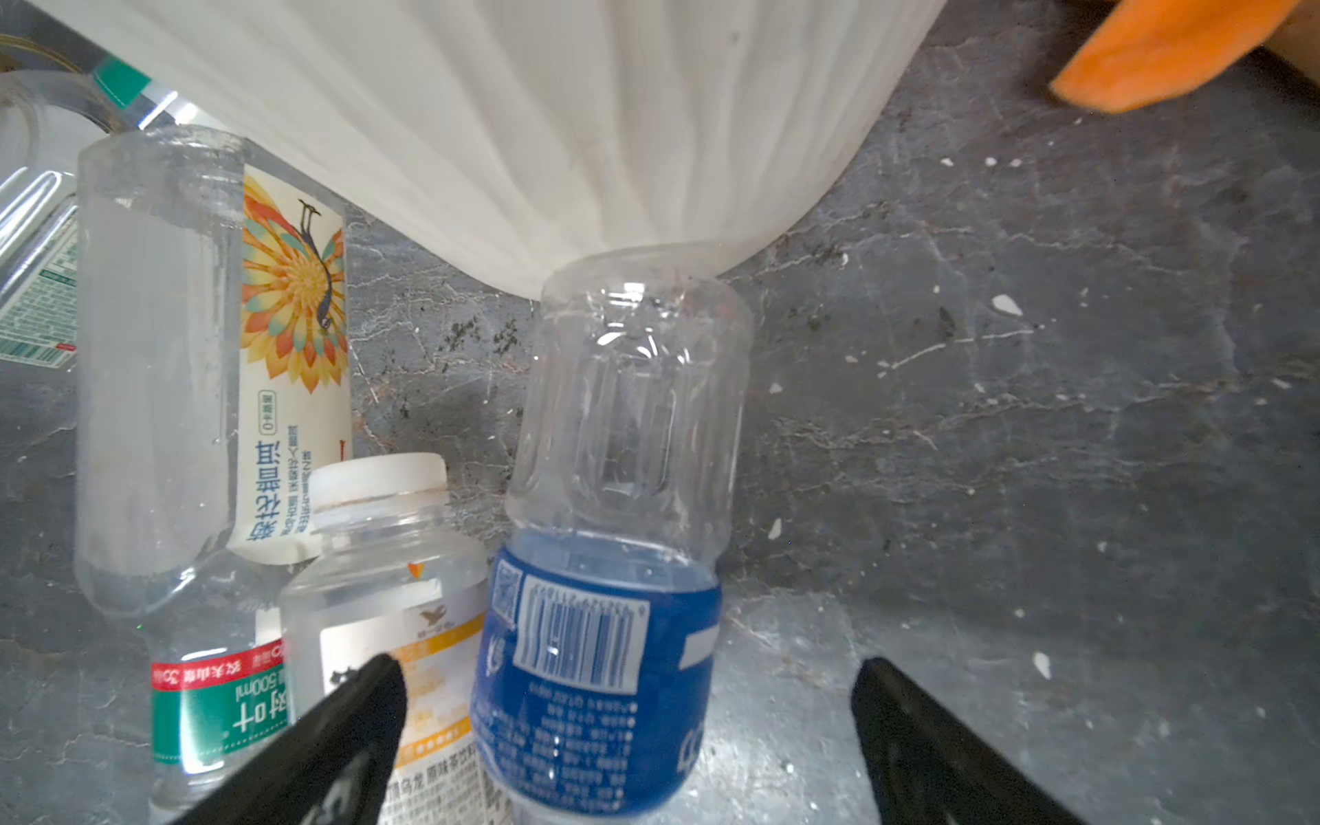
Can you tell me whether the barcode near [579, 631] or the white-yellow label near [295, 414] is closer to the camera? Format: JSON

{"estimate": "barcode"}

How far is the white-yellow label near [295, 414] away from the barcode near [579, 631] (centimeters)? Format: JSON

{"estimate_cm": 11.8}

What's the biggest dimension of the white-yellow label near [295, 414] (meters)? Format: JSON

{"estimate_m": 0.117}

